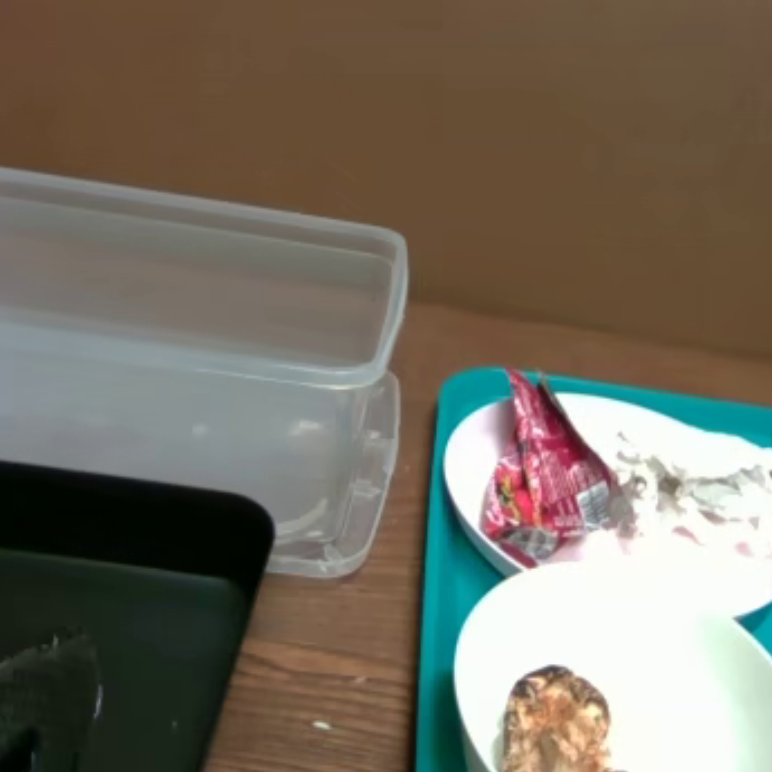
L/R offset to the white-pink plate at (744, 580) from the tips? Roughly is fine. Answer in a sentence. Laterally, the white-pink plate at (744, 580) lies away from the gripper tips by 15cm to the right.
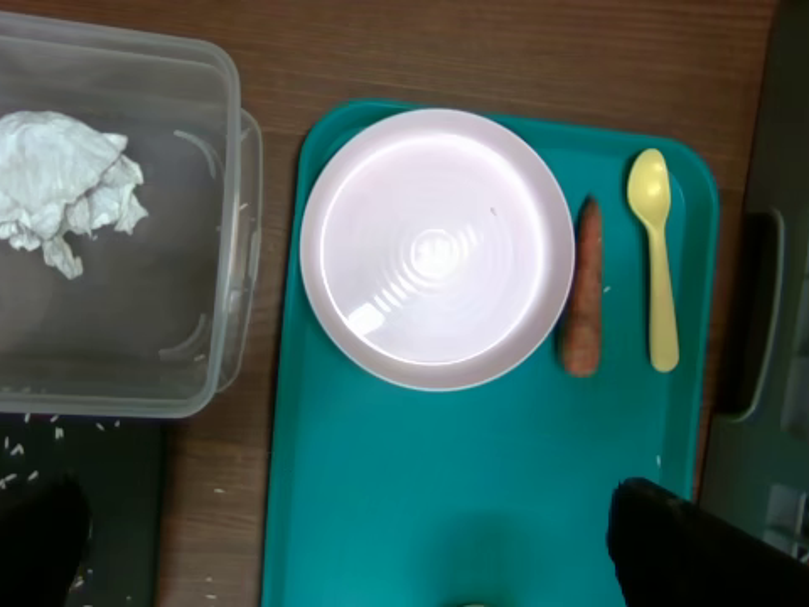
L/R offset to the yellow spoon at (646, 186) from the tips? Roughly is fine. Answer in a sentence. Laterally, the yellow spoon at (646, 186) lies away from the gripper tips by 21cm to the right.
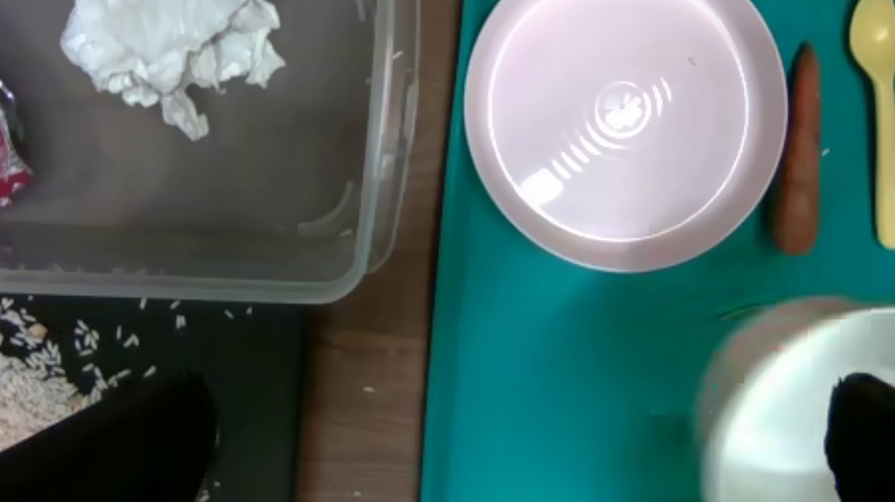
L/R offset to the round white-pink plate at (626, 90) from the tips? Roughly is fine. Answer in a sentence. Laterally, the round white-pink plate at (626, 90) lies away from the gripper tips by 6cm to the right.
